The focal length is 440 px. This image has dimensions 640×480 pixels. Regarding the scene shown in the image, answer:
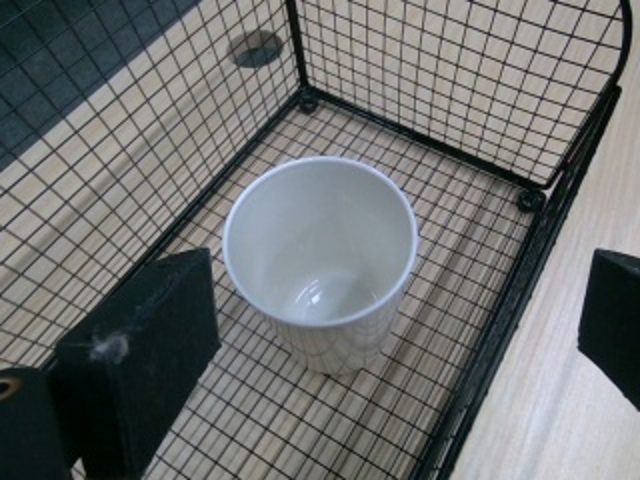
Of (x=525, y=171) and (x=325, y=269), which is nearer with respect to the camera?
(x=325, y=269)

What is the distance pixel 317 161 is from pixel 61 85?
1427 millimetres

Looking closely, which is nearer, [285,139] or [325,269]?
[325,269]

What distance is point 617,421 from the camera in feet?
0.717

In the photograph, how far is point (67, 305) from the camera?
0.281m

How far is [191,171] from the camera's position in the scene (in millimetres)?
320

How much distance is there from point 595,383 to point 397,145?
20.0cm

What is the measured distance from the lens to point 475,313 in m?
0.251

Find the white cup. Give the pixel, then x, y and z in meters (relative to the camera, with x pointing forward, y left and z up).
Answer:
(323,261), at (0.254, -0.002, -0.012)

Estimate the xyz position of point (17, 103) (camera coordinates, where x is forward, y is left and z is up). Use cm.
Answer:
(130.8, 85.5, 38.9)

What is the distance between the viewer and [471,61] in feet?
1.165

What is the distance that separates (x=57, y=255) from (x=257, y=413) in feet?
0.562

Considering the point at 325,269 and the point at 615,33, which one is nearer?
the point at 325,269

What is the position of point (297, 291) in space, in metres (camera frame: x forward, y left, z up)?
(0.260, 0.013, -0.030)

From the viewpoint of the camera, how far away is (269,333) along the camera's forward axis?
25.5cm

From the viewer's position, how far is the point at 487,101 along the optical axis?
13.03 inches

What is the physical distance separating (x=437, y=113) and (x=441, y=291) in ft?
0.481

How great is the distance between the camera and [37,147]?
0.345 meters

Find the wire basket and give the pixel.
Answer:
(555, 129)
